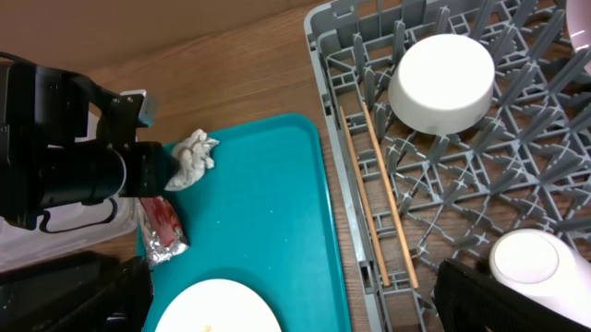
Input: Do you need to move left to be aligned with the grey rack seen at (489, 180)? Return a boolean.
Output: false
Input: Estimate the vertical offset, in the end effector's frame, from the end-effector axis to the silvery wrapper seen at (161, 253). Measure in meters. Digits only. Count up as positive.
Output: -0.228
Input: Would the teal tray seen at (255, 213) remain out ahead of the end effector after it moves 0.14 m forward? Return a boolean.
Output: true
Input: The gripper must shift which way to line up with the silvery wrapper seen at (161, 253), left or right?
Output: left
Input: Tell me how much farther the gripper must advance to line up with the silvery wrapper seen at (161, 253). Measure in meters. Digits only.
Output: 0.271
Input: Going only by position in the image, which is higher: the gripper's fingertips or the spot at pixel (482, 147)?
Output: the spot at pixel (482, 147)
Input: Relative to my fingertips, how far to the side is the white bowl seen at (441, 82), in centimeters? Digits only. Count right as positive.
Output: 16.1
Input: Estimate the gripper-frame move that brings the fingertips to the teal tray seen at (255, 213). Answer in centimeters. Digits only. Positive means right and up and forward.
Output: [-5.6, -17.3, 29.4]
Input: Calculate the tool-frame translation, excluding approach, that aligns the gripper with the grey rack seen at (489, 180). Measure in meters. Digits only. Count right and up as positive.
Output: [0.234, -0.094]
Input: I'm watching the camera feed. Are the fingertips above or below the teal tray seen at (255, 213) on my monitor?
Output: below
